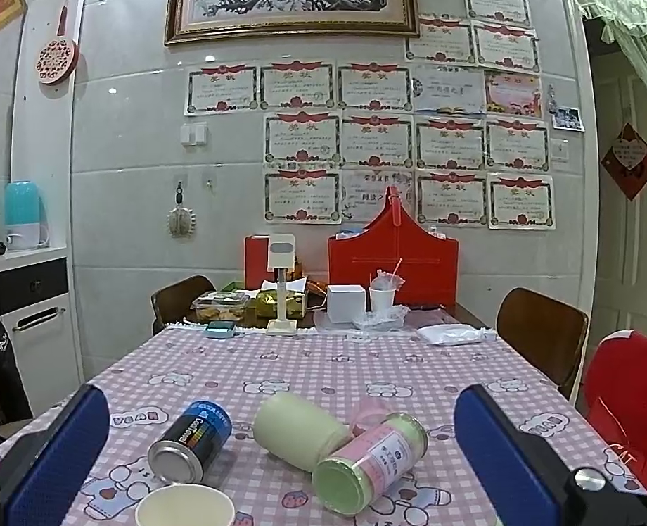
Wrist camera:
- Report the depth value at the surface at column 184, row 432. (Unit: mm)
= 436
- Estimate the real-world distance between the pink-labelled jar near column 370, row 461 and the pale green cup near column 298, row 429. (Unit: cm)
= 10.3
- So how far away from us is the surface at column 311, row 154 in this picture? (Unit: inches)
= 61.0
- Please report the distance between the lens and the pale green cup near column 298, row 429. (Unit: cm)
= 46.7
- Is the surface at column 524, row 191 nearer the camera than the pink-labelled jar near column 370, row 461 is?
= no
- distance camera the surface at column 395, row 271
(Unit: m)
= 1.361
